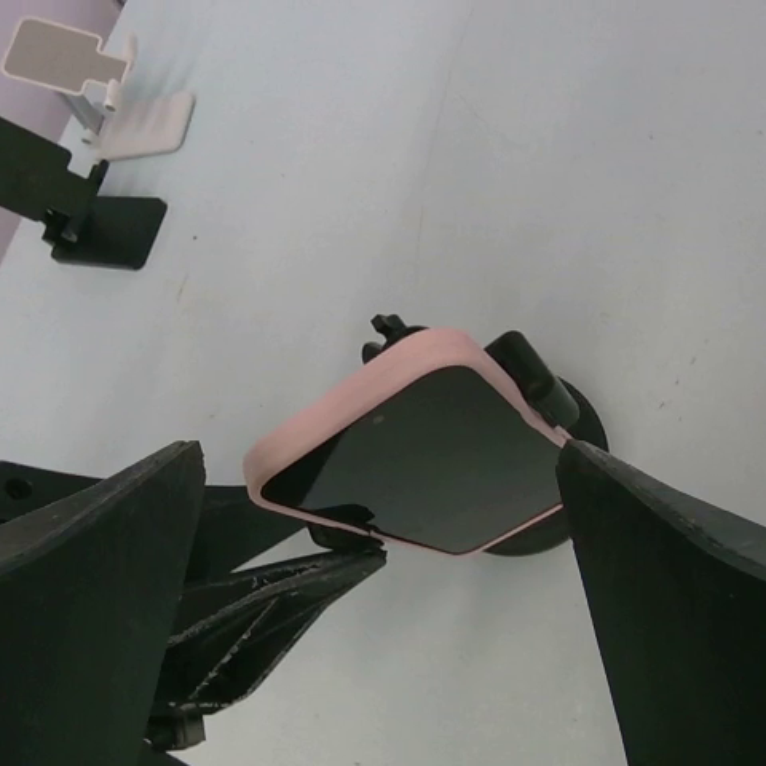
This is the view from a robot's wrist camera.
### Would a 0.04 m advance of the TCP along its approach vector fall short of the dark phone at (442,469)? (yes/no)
No.

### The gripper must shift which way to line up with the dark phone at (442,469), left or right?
From what I can see, right.

